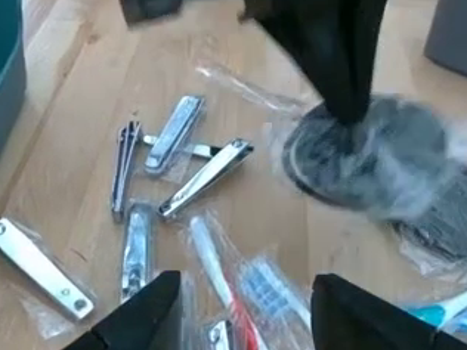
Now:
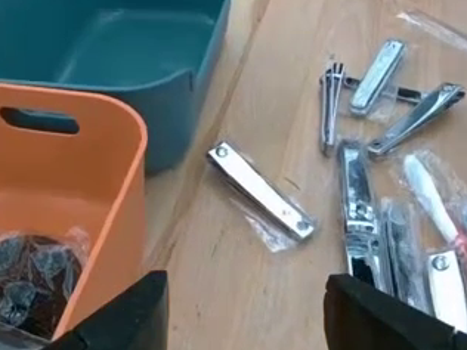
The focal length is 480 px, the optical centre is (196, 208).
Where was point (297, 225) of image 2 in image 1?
[75, 304]
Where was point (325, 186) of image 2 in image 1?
[114, 256]
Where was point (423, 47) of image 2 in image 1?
[222, 101]
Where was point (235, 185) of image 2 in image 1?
[12, 265]
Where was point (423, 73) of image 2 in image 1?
[221, 126]
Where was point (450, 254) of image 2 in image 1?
[221, 324]
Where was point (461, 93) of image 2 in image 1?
[250, 148]
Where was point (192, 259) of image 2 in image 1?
out of view
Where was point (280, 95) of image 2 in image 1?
[77, 157]
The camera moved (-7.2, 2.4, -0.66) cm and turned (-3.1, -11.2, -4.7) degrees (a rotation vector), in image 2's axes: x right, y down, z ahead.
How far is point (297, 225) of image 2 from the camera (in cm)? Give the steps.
Same point in image 1: (75, 304)
Lens distortion: small
Corrected for the turn = (75, 304) rotated by (3.1, 11.2, 4.7) degrees = (166, 269)
Parallax in x = 166 - 297 = -131 px
Pixels from centre = 166 - 196 = -30 px
Depth = (focal length · move right - pixels from centre · move ahead) / parallax = (480 · (-7.2) - (-30) · (-0.66)) / (-131) = (-3456 - 19.8) / (-131) = -3475.8 / (-131) = 26.5 cm
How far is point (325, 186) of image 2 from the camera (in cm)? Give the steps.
Same point in image 1: (114, 256)
Lens distortion: small
Corrected for the turn = (114, 256) rotated by (3.1, 11.2, 4.7) degrees = (206, 226)
Parallax in x = 206 - 325 = -119 px
Pixels from centre = 206 - 196 = 10 px
Depth = (focal length · move right - pixels from centre · move ahead) / parallax = (480 · (-7.2) - 10 · (-0.66)) / (-119) = (-3456 - (-6.6)) / (-119) = -3449.4 / (-119) = 29.0 cm
